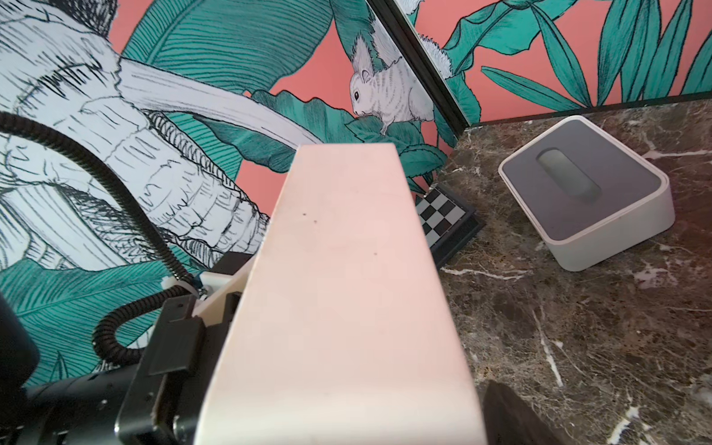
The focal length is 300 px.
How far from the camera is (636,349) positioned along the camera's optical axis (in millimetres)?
275

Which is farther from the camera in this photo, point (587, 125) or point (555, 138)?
point (555, 138)

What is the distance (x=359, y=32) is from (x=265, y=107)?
0.775ft

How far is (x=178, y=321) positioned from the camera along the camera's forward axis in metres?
0.149

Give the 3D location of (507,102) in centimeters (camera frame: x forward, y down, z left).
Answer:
(59.1, -22.5, -30.5)

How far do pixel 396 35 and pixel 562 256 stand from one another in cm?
50.1

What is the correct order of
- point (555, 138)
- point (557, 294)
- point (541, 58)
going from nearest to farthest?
point (557, 294) → point (555, 138) → point (541, 58)

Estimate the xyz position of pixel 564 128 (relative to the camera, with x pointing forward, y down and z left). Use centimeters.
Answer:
(40.4, -12.1, -29.0)

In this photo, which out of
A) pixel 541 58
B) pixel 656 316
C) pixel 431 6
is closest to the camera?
pixel 656 316

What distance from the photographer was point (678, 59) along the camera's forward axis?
1.219ft

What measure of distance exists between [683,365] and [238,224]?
22.52 inches

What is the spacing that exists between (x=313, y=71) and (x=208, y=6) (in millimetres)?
175

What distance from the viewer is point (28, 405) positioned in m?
0.137

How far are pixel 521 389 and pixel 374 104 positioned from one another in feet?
1.700

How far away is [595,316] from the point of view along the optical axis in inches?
12.28

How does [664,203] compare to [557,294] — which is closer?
[664,203]

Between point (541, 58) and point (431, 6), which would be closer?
point (541, 58)

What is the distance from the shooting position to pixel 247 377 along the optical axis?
62 mm

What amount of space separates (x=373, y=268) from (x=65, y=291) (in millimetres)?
541

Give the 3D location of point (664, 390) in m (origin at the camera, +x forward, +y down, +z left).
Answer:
(0.247, 0.136, -0.270)

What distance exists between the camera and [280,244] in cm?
9.7

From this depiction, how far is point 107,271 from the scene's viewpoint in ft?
1.479

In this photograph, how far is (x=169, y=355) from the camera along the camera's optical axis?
134mm
